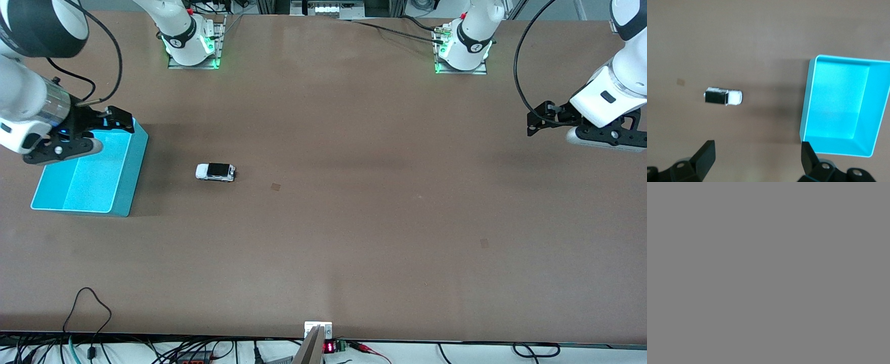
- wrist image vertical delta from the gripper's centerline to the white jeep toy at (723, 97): Up by 6 mm.
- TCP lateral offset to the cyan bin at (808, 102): Right by 139 mm.
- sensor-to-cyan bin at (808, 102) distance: 475 mm.
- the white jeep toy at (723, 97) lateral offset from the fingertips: Left by 135 mm.
